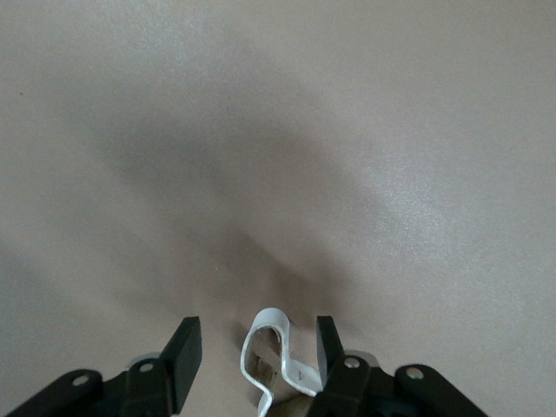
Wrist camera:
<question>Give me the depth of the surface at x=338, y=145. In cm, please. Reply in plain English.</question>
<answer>In camera coordinates, the surface at x=338, y=145 has a depth of 15.8 cm.</answer>
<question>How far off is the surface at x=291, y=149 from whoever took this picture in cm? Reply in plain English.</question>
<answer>The surface at x=291, y=149 has a depth from the camera of 16.1 cm.</answer>
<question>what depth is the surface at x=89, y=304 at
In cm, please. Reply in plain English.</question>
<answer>The depth of the surface at x=89, y=304 is 18.2 cm.</answer>
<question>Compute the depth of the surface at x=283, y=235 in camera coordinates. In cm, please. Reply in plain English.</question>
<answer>Looking through the camera, the surface at x=283, y=235 is about 16.6 cm away.</answer>
